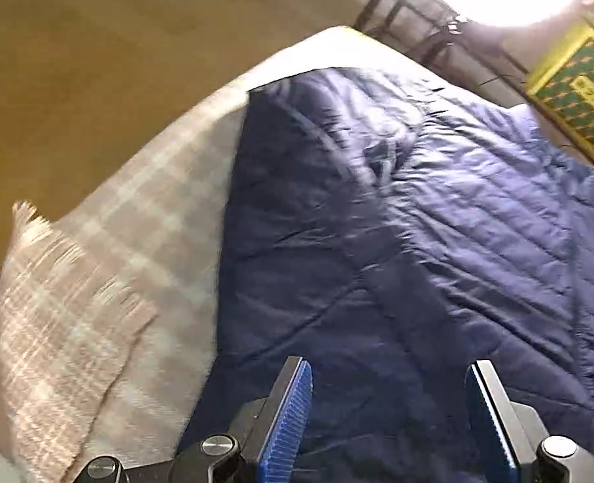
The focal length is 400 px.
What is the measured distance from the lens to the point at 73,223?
281mm

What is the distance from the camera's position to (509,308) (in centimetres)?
32.0

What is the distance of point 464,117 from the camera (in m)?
0.496

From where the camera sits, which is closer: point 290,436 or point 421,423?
point 290,436

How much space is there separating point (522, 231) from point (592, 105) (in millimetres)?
762

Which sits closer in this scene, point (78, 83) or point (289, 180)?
point (289, 180)

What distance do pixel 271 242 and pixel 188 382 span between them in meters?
0.106

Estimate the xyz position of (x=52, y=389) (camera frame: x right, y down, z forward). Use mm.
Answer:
(-156, 84, 206)

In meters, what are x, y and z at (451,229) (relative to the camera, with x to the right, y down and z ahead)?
(0.147, -0.013, 0.369)

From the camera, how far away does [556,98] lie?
87.9cm

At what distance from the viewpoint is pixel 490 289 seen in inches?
12.83

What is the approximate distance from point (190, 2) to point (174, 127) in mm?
938

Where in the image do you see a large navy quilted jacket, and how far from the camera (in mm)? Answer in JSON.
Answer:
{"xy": [424, 260], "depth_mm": 324}

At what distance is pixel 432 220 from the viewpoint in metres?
0.363

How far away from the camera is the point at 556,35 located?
88.7 centimetres

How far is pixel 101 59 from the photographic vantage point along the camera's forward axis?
82.1 centimetres

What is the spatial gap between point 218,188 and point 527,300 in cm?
30.1

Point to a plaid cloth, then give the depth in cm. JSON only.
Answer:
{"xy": [123, 247], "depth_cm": 28.0}

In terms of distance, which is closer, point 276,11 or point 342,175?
point 342,175
